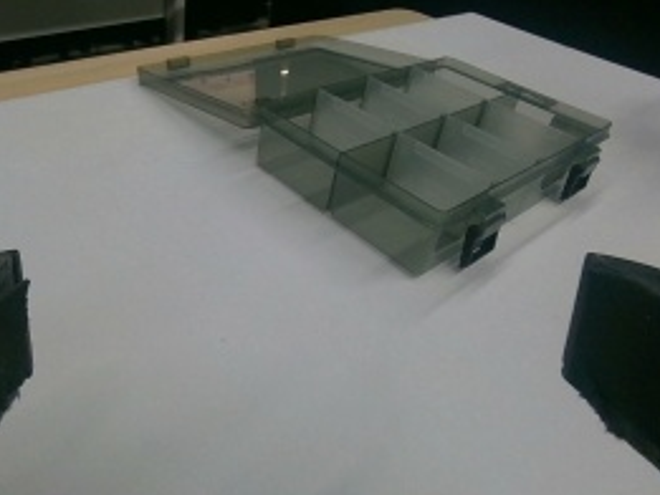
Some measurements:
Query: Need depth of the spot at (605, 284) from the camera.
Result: 0.087 m
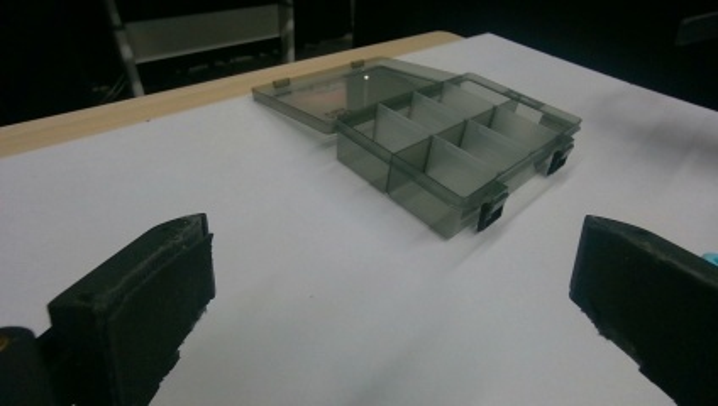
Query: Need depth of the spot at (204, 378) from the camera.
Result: 0.184 m
